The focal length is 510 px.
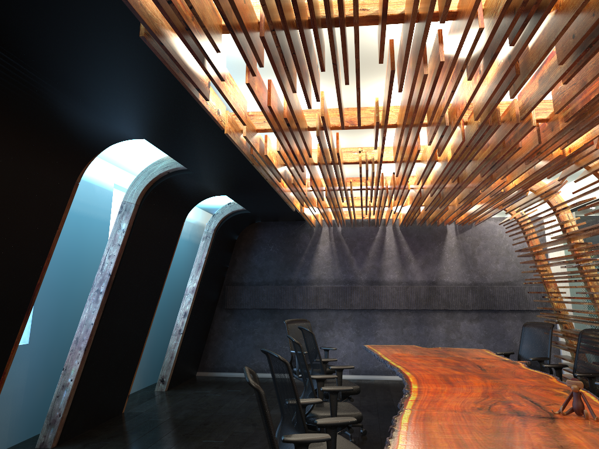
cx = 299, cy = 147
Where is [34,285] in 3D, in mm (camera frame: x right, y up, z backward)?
(-2368, -1230, -4590)

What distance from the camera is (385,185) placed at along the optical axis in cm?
708

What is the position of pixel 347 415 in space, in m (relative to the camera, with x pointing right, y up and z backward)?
(0.43, -2.41, -4.60)

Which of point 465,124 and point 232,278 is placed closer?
point 465,124

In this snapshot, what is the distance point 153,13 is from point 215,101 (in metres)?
1.38

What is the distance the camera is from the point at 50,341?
6354mm

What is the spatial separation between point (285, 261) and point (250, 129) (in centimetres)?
664

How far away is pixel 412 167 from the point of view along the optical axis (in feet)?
18.0

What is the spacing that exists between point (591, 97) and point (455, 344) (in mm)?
7617

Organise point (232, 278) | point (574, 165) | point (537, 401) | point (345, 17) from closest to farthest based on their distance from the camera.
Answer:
point (345, 17)
point (537, 401)
point (574, 165)
point (232, 278)

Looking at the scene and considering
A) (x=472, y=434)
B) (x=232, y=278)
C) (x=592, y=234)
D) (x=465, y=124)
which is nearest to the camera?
(x=472, y=434)

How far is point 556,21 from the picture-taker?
2659 mm

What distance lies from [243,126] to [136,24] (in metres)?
2.08

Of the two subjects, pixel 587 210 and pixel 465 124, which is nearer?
pixel 465 124

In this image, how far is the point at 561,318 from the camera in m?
7.69

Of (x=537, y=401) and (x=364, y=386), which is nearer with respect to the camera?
(x=537, y=401)

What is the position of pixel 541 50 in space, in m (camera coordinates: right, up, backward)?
(1.36, 0.55, -2.88)

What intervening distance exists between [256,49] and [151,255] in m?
4.84

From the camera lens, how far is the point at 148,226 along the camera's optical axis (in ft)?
21.6

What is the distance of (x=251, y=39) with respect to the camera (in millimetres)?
2691

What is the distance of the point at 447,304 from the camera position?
10.0 m

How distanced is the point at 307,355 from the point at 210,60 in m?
6.08

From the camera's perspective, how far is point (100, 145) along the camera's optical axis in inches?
189
